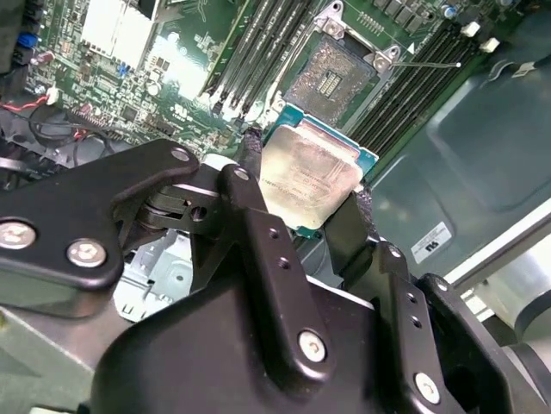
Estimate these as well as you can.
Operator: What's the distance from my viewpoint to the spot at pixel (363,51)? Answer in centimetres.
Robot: 26
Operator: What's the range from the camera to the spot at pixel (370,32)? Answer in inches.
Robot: 10
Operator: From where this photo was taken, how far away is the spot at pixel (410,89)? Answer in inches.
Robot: 11
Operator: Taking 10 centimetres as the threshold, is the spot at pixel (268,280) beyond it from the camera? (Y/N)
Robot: N
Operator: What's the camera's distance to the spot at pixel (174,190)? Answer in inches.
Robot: 4
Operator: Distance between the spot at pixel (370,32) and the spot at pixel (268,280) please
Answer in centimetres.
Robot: 24
